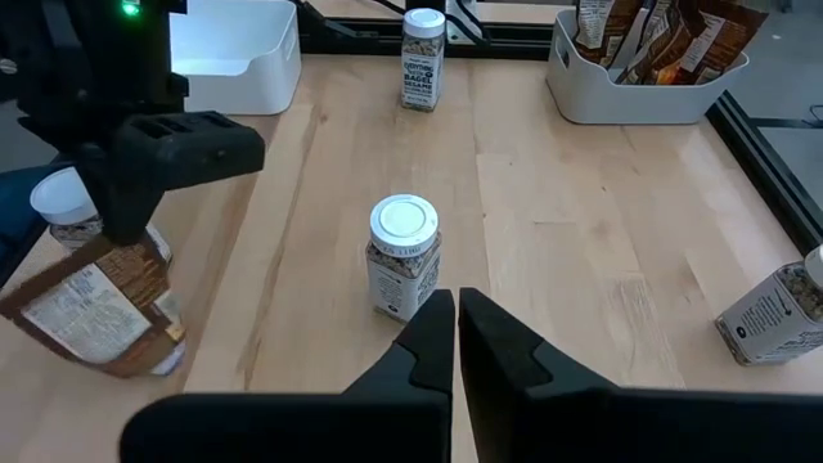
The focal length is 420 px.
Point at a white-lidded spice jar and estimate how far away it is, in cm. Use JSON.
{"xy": [404, 245], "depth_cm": 25.7}
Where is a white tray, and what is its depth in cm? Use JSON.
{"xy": [596, 102], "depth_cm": 47.9}
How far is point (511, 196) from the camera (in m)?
0.432
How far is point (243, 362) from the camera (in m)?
0.315
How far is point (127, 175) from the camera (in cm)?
17.5
